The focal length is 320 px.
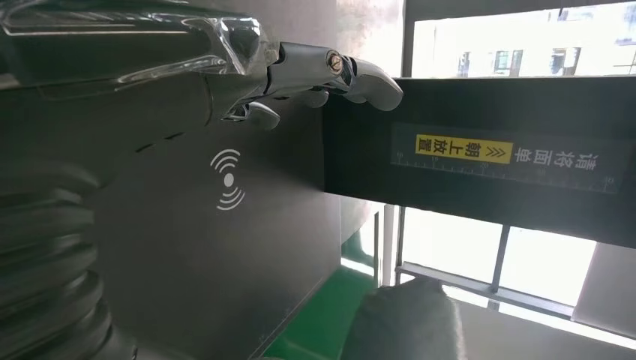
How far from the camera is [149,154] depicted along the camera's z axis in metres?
0.208

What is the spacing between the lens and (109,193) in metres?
0.186
